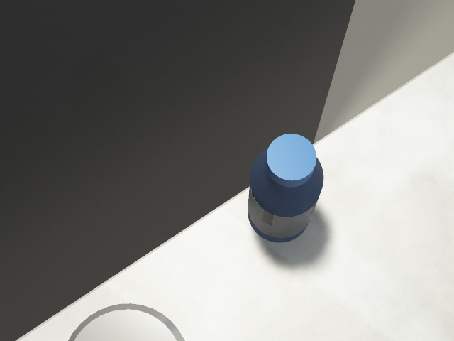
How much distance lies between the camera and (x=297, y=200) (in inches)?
18.30

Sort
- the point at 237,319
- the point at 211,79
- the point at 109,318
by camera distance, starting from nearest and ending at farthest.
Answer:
1. the point at 109,318
2. the point at 237,319
3. the point at 211,79

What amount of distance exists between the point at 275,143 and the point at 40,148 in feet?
0.953

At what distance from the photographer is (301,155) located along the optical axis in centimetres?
44.5

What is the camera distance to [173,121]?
0.795 meters

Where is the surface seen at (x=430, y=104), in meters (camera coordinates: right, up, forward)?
(0.161, 0.052, 0.587)

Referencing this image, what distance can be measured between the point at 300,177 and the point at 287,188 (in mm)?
18

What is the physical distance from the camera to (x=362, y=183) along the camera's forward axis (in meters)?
0.566

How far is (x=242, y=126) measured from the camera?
0.945m

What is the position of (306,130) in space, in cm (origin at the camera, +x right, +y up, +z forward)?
(12.3, 6.2, 114.4)

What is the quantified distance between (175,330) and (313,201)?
122 millimetres

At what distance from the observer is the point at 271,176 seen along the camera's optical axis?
1.478ft

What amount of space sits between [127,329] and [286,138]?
0.480 ft

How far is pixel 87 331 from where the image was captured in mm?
423

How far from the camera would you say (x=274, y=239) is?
0.542 meters

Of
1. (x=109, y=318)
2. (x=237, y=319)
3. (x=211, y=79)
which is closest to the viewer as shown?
(x=109, y=318)

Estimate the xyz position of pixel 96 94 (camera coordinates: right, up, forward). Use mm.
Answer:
(-113, 66, 640)

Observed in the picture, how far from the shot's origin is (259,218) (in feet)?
1.676

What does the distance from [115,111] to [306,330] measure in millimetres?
283

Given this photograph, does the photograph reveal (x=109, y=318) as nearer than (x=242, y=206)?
Yes

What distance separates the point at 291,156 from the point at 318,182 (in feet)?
0.116

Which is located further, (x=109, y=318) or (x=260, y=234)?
(x=260, y=234)
